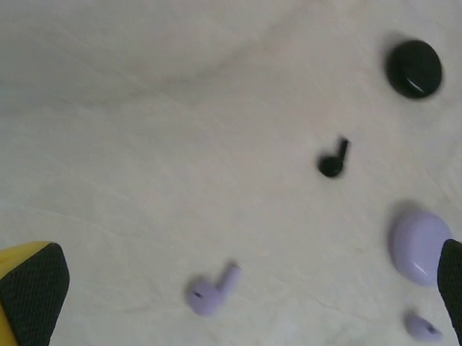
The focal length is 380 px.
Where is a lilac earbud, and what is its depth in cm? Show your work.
Location: (207, 296)
Opposite edges: (194, 311), (232, 264)
Size in pixels = √((232 − 194)² + (311 − 264)²) = 60 px
Physical size ≈ 3.1 cm
Distance = focal length × physical size / size in pixels = 380 × 3.1 / 60 = 19.6 cm
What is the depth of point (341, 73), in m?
0.275
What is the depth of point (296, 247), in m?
0.231
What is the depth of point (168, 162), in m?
0.207
